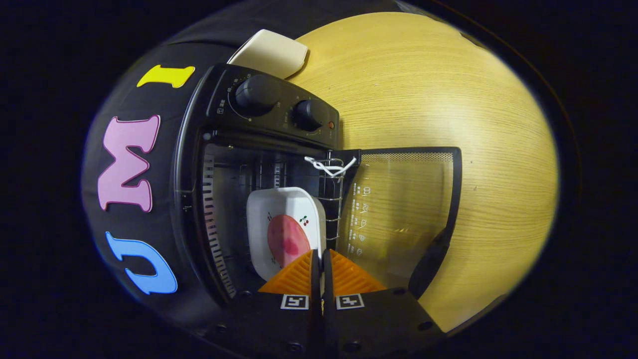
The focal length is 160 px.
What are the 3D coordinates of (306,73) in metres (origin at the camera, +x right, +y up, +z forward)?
(-0.037, 0.277, 0.268)

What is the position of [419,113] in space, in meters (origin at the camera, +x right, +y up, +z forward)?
(0.123, 0.107, 0.164)

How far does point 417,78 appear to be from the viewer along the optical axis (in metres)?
0.15

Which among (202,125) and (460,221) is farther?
(460,221)

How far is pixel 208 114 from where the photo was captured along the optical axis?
0.263ft

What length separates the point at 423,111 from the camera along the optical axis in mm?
159

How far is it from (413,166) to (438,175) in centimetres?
3.4

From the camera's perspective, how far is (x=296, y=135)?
147mm

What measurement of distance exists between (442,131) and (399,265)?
0.21 metres

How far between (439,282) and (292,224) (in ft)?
0.77

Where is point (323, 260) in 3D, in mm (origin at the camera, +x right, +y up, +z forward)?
(0, -73, 129)

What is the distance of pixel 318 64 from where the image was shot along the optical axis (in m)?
0.25

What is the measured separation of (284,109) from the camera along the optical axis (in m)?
0.13

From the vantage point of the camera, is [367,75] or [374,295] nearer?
[374,295]

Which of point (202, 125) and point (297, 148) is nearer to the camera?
point (202, 125)

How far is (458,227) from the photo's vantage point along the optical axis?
0.466ft

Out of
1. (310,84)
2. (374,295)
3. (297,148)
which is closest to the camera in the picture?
(374,295)

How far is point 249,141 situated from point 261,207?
135 mm

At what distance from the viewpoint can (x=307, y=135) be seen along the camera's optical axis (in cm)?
15.8

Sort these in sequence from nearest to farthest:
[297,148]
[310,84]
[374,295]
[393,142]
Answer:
[374,295] < [297,148] < [393,142] < [310,84]

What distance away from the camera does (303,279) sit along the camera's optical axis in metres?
0.09

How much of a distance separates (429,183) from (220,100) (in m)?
0.23

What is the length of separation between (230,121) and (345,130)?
0.17 metres
